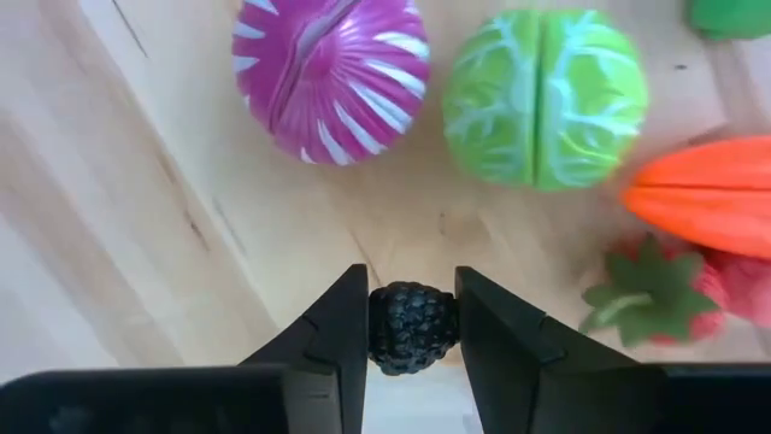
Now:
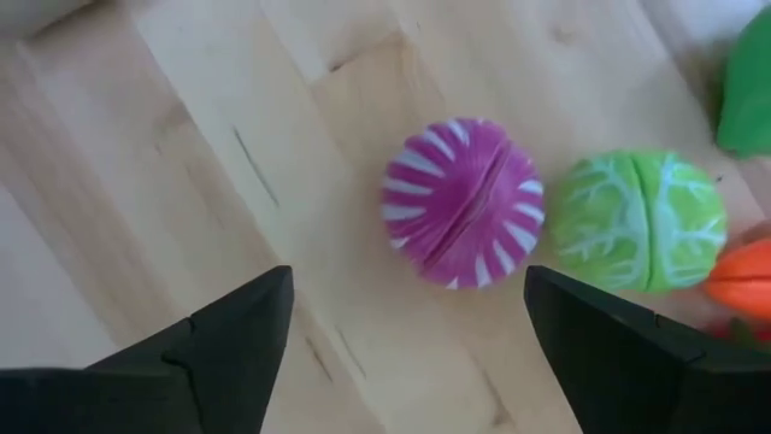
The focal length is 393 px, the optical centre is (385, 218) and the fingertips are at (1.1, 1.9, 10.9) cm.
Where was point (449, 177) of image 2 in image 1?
[282, 17]
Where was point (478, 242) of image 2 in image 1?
[315, 102]
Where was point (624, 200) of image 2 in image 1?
[513, 69]
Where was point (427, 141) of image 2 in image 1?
out of view
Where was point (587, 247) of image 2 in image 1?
[464, 126]
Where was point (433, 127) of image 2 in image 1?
out of view
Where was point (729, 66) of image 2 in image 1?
out of view
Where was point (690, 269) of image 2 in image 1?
[584, 164]
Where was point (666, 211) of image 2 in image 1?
[559, 86]
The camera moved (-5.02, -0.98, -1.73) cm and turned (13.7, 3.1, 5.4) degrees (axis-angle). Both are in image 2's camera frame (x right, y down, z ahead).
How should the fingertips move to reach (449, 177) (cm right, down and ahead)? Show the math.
In image 1: (282, 17)
Lens distortion: small
With the camera's turn undone = (282, 17) rotated by (-13.7, -3.1, -5.4) degrees = (255, 133)
Disparity in x = 255 - 449 = -194 px
Pixels from centre = 255 - 385 = -130 px
Depth = (focal length × move right - pixels from centre × move ahead) / disparity = (393 × (-5.02) - (-130) × (-1.73)) / (-194) = (-1972.86 - 224.9) / (-194) = -2197.76 / (-194) = 11.3 cm
Right of the camera = (x - centre x) × depth / focal length = (449 - 385) × 11.3 / 393 = 1.8 cm
Down from the camera = (y - centre y) × depth / focal length = (177 - 218) × 11.3 / 393 = -1.2 cm
From the fingertips = (right, down, depth) - fingertips = (1.8, -1.2, 11.3) - (1.1, 1.9, 10.9) = (0.7, -3.1, 0.4) cm
If I closed now, would that point be between the fingertips? no
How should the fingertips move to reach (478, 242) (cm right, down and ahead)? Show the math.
In image 1: (315, 102)
Lens distortion: small
With the camera's turn undone = (315, 102) rotated by (-13.7, -3.1, -5.4) degrees = (290, 206)
Disparity in x = 290 - 478 = -188 px
Pixels from centre = 290 - 385 = -95 px
Depth = (focal length × move right - pixels from centre × move ahead) / disparity = (393 × (-5.02) - (-95) × (-1.73)) / (-188) = (-1972.86 - 164.35) / (-188) = -2137.21 / (-188) = 11.4 cm
Right of the camera = (x - centre x) × depth / focal length = (478 - 385) × 11.4 / 393 = 2.7 cm
Down from the camera = (y - centre y) × depth / focal length = (242 - 218) × 11.4 / 393 = 0.7 cm
From the fingertips = (right, down, depth) - fingertips = (2.7, 0.7, 11.4) - (1.1, 1.9, 10.9) = (1.6, -1.2, 0.5) cm
If I closed now, would that point be between the fingertips? maybe
